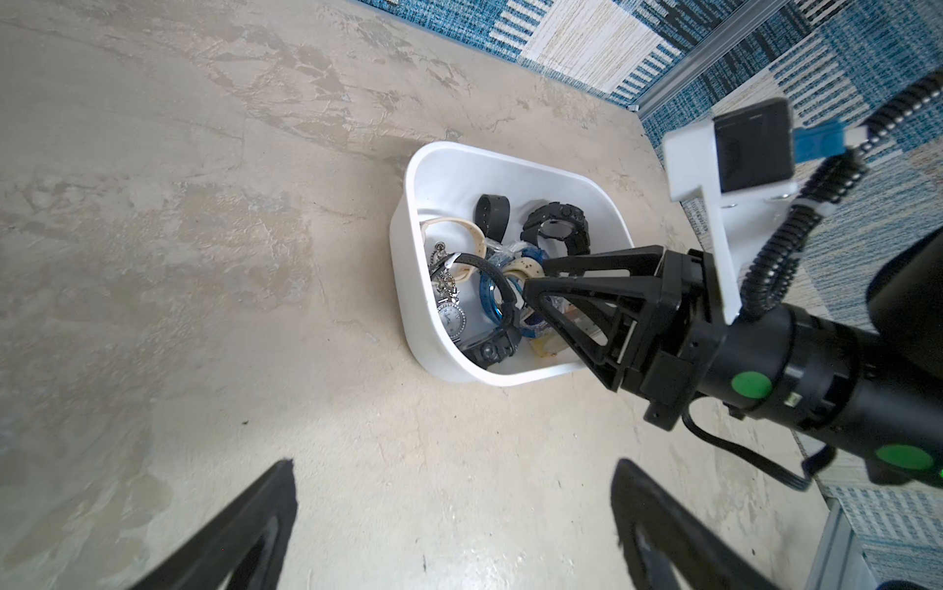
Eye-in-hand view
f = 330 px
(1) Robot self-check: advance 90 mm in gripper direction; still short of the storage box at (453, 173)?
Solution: yep
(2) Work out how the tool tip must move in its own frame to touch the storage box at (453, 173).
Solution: 1 mm to the left, 45 mm up, 207 mm forward
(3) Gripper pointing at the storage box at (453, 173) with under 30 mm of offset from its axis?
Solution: nope
